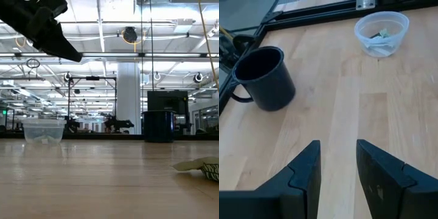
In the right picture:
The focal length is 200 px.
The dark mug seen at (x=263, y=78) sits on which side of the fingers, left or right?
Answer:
left
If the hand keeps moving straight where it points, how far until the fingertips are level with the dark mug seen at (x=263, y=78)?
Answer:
~23.4cm
